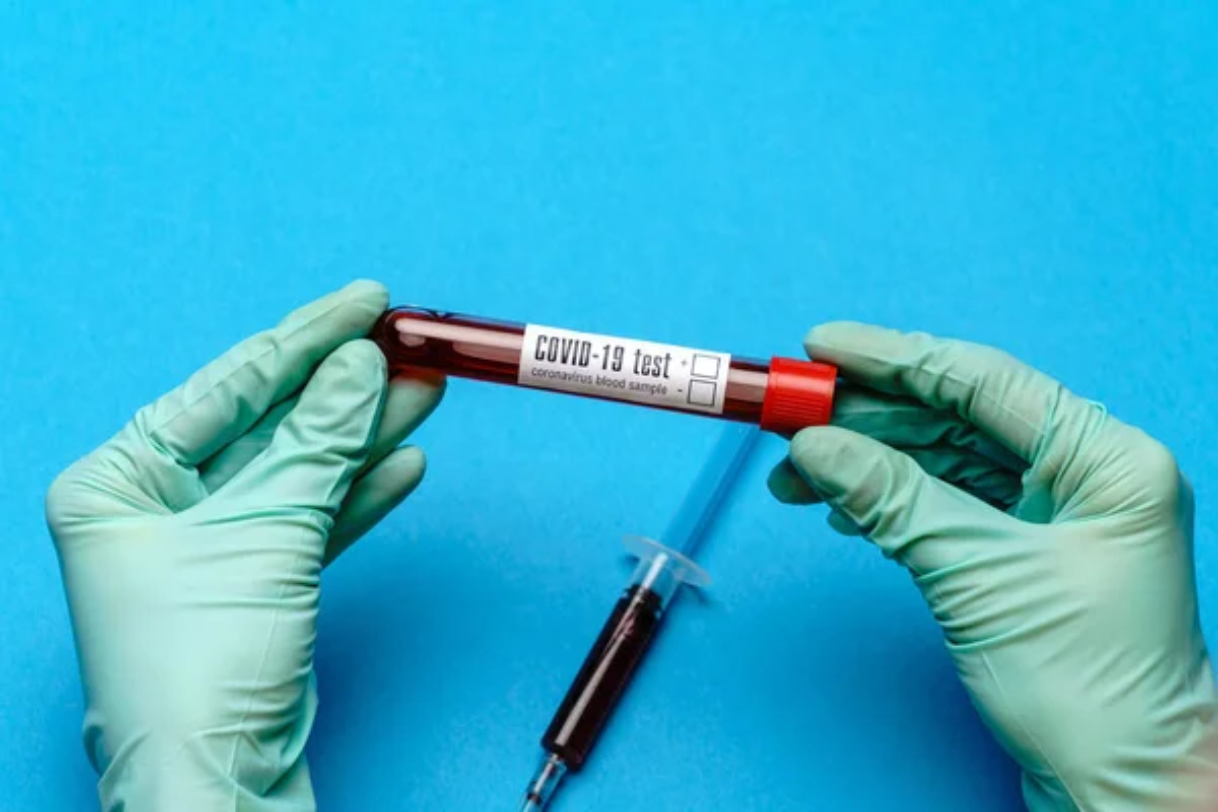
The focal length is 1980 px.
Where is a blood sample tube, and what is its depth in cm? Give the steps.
Position in the image: (612, 368)
Opposite edges: (372, 335), (831, 400)
Span in the image = √((831 − 372)² + (400 − 335)²) = 464 px
Real span ≈ 10.6 cm
Distance from the camera = focal length × real span / span in the image = 1980 × 10.6 / 464 = 45.2 cm
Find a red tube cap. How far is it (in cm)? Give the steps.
Position in the image: (796, 394)
Opposite edges: (768, 429), (825, 364)
Span in the image = √((825 − 768)² + (429 − 364)²) = 86 px
Real span ≈ 2.0 cm
Distance from the camera = focal length × real span / span in the image = 1980 × 2.0 / 86 = 46.0 cm
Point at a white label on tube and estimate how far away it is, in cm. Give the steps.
Position in the image: (624, 370)
Opposite edges: (520, 354), (725, 384)
Span in the image = √((725 − 520)² + (384 − 354)²) = 207 px
Real span ≈ 4.7 cm
Distance from the camera = focal length × real span / span in the image = 1980 × 4.7 / 207 = 45.0 cm
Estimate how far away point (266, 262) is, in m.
0.551
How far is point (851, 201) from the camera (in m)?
0.558
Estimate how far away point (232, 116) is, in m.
0.568
